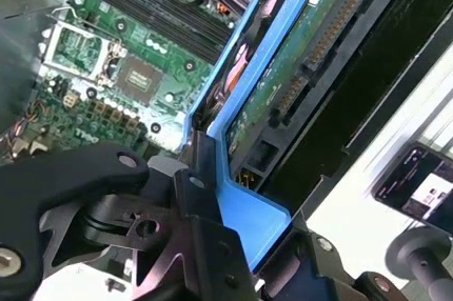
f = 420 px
Estimate the processor chip's real width, not how big it looks in the image. (Unit: m) No need to be exact. Reply in plain English.
A grasp on the processor chip requires a jaw opening of about 0.04 meters.
Quick one: depth of the processor chip in m? No need to be exact. Reply in plain English.
In this image, the depth of the processor chip is roughly 0.42 meters.
What distance separates the phone from the camera in m? No need to be exact. Reply in plain English.
The phone appears at a camera distance of 0.48 meters.
